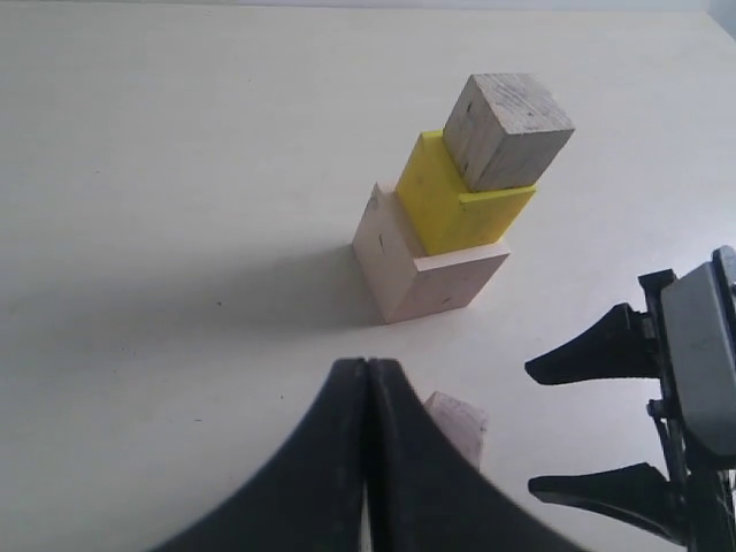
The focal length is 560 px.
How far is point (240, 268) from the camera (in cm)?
43.9
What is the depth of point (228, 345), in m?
0.400
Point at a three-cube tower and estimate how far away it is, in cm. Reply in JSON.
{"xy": [455, 220], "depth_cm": 36.1}
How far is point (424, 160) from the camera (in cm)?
36.9
